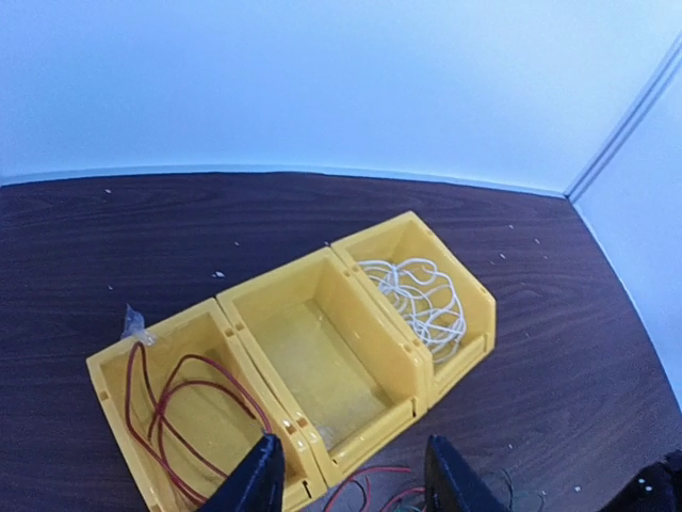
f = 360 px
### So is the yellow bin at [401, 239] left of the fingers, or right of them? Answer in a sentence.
The answer is right.

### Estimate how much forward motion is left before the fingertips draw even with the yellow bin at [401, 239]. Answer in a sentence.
That'd be 32.6 cm.

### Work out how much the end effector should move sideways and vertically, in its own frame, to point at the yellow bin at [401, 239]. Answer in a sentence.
It's 5.5 cm right and 5.5 cm down.

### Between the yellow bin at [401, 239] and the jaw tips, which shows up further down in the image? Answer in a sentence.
The jaw tips are further down in the image.

